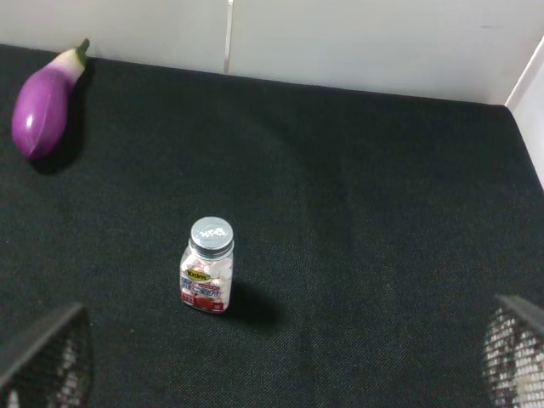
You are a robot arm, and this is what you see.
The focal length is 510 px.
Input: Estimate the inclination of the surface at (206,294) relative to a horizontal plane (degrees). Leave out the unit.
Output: 89
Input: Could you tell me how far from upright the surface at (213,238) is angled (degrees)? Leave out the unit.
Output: 87
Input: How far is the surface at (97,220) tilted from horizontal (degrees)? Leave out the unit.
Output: 0
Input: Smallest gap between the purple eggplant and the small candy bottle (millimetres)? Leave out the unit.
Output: 199
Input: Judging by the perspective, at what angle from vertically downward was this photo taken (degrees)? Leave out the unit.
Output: 44
